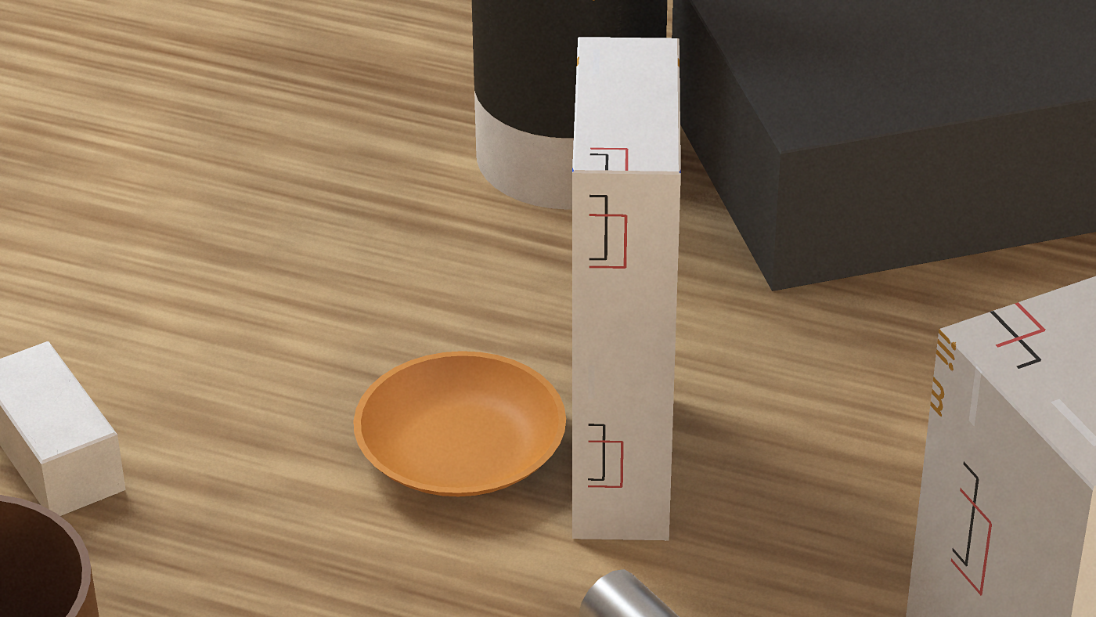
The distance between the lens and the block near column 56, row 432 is 103.9 cm.
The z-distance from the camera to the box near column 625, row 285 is 95.3 cm.
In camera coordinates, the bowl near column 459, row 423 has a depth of 108.3 cm.
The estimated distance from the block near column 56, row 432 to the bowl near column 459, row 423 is 16.4 cm.
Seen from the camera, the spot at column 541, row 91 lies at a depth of 116.3 cm.
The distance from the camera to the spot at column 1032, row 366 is 83.9 cm.
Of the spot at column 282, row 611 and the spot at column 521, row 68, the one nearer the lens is the spot at column 282, row 611.
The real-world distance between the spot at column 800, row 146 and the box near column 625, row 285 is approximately 18.6 cm.
